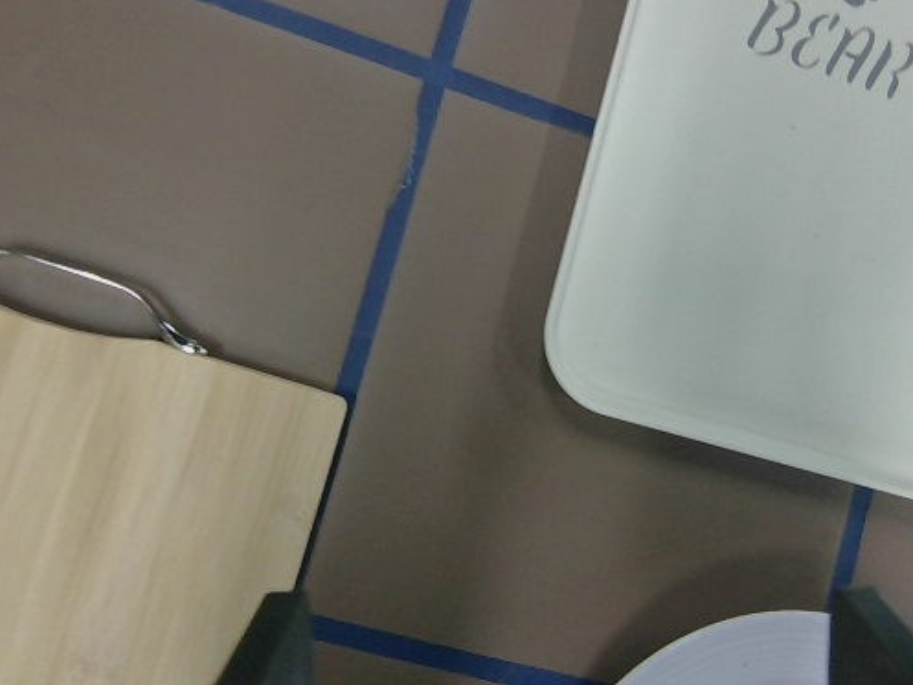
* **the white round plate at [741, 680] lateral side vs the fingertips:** right
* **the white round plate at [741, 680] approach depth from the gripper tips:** 19.6 cm
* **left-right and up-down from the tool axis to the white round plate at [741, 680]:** 9.4 cm to the right, 12.7 cm down
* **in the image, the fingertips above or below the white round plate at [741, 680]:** above
